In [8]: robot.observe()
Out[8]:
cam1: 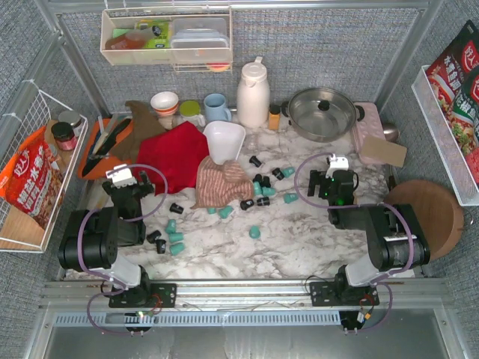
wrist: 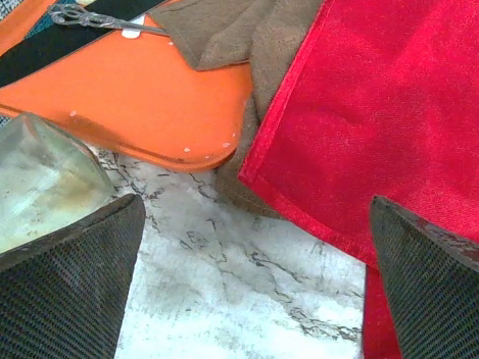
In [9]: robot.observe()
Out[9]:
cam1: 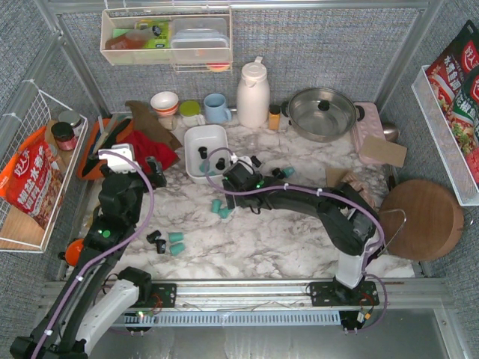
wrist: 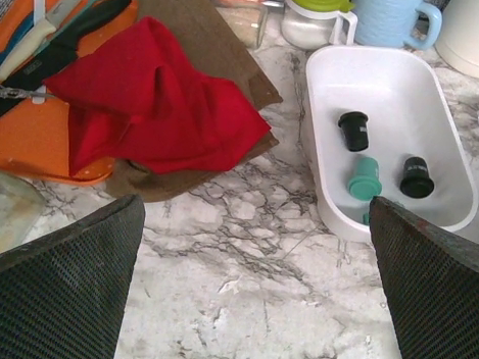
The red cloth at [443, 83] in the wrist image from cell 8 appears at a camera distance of 8.8in.
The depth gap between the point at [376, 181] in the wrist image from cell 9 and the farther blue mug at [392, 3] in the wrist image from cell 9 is 2.8in.
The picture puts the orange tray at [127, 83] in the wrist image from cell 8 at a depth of 11.3in.
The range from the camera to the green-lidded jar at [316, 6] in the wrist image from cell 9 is 19.5in.
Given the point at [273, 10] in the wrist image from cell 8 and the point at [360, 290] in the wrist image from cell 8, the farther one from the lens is the point at [273, 10] in the wrist image from cell 8.
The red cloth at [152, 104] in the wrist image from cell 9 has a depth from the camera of 13.7in.
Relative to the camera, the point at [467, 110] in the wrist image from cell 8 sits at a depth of 8.7in.
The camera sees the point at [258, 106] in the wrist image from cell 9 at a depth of 19.9in.
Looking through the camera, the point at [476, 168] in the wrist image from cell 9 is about 19.1in away.
